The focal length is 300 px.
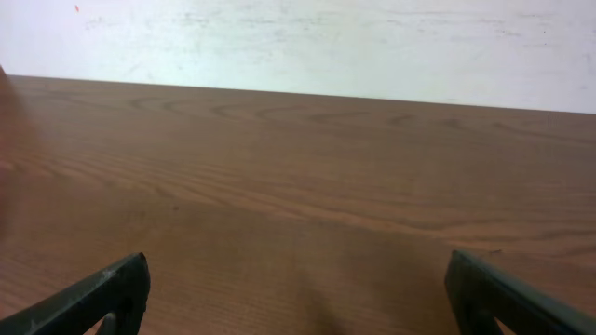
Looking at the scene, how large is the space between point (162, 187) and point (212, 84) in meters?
0.36

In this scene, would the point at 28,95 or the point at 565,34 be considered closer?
the point at 565,34

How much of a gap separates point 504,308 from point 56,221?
1.404ft

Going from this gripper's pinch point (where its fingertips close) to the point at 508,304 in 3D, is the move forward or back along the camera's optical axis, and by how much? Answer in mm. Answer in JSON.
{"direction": "back", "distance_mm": 26}

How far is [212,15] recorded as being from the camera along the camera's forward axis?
23.34 inches

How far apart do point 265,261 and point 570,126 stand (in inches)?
20.76

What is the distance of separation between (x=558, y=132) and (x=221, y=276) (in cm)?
53.5

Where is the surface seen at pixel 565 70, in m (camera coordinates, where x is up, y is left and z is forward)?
(0.155, -0.437, 0.484)

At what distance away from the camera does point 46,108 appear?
24.47 inches

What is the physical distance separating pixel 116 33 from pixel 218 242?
618 millimetres

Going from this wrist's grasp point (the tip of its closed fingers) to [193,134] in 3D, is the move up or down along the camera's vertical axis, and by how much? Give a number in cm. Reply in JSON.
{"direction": "up", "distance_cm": 8.8}

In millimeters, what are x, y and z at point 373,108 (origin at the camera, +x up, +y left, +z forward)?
(107, -145, 558)

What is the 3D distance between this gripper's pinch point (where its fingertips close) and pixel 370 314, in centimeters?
18.5

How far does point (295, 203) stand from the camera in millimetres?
358

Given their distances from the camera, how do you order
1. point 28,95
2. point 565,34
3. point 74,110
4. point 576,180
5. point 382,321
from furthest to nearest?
point 28,95, point 74,110, point 565,34, point 576,180, point 382,321

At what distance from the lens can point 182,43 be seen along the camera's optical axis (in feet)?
2.12

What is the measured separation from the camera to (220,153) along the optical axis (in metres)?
0.46

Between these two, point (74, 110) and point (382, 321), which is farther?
point (74, 110)

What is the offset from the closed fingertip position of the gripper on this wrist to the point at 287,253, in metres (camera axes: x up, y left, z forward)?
(-0.052, 0.008, 0.204)

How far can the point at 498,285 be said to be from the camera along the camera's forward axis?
72 millimetres

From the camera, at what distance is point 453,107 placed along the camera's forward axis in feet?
1.80

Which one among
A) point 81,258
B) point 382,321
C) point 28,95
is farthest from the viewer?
point 28,95

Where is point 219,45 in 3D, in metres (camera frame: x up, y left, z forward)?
(0.251, 0.158, 0.625)

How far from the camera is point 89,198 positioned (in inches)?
14.89

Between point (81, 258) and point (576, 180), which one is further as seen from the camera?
point (576, 180)

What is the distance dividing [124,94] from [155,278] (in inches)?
20.73

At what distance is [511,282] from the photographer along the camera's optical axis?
0.234 ft
